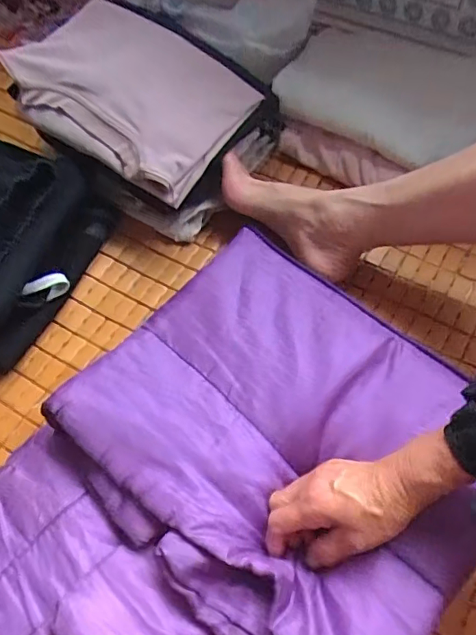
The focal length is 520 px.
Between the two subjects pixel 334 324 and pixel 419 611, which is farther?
pixel 334 324

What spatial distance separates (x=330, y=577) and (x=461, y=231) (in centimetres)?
32.3

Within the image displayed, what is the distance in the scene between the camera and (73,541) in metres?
0.45

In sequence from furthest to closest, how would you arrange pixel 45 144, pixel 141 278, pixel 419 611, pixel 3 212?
pixel 45 144
pixel 141 278
pixel 3 212
pixel 419 611

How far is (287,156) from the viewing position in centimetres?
70.6

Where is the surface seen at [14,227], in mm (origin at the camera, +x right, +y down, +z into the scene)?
(-241, -98, 556)

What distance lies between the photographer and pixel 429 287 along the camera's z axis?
0.60m

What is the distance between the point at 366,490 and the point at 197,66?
0.51 metres

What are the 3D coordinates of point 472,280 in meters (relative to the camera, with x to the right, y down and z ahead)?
(0.269, -0.042, 0.595)

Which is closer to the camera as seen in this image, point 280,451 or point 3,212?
point 280,451

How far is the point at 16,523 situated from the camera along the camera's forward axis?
46.1cm

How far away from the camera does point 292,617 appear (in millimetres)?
387

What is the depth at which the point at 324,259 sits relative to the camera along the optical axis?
1.900ft

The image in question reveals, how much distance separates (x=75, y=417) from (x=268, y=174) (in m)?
0.42

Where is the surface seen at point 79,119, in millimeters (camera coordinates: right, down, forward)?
(-185, -231, 603)

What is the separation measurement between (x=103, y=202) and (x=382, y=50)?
17.48 inches

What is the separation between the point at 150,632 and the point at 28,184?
454mm

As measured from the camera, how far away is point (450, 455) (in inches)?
14.46

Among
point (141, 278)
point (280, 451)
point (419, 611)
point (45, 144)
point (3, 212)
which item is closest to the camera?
point (419, 611)

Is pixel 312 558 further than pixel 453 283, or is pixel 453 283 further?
pixel 453 283

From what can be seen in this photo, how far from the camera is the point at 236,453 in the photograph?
455 mm

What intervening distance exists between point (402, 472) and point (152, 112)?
461 millimetres

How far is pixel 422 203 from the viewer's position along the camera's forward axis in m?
0.48
